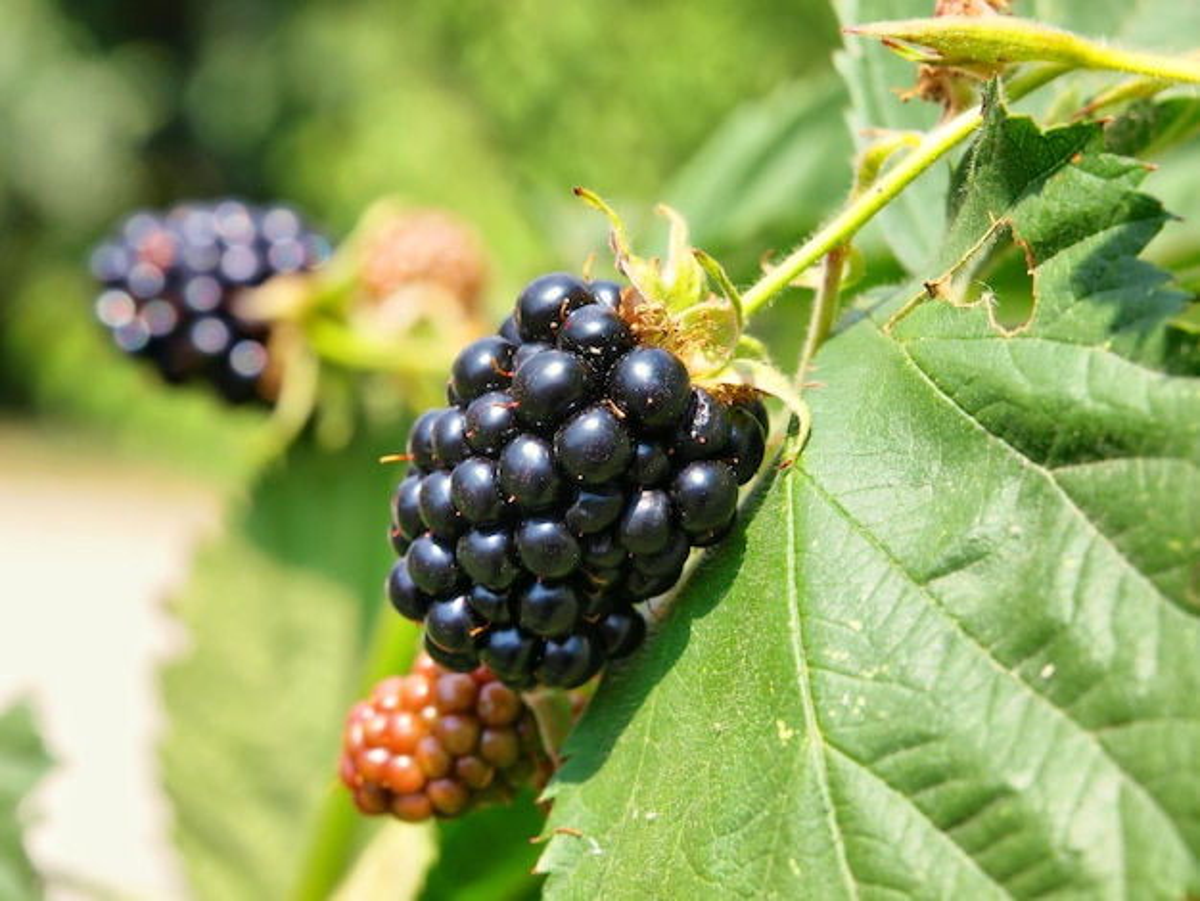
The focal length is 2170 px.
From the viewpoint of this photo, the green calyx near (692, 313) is 0.13 metres away.
